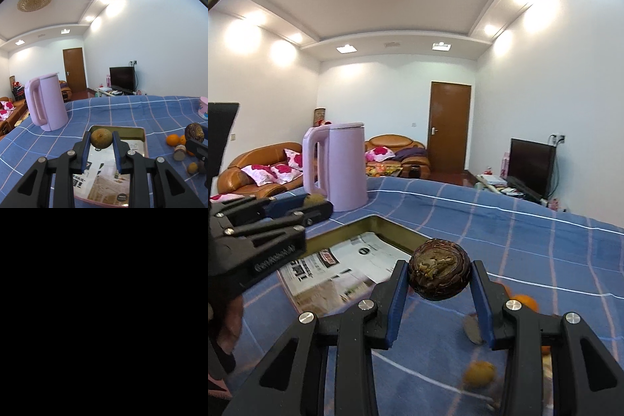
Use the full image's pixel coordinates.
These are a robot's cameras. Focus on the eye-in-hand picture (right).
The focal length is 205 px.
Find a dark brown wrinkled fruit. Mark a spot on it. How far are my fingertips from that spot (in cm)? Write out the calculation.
Where the fingertips would meet: pixel (439, 269), depth ≈ 12.9 cm
Dark brown wrinkled fruit: pixel (439, 274), depth ≈ 10.4 cm
Ahead = object depth − fingertip depth = 10.4 − 12.9 = -2.5 cm
Right of the fingertips ≈ 0.0 cm
Down from the fingertips ≈ -0.4 cm
Distance = √(ahead² + right² + down²) = √((-2.5)² + 0.0² + (-0.4)²) = 2.5 cm
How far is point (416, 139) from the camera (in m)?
4.181
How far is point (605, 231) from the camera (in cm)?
32.6
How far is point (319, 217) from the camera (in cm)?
16.0
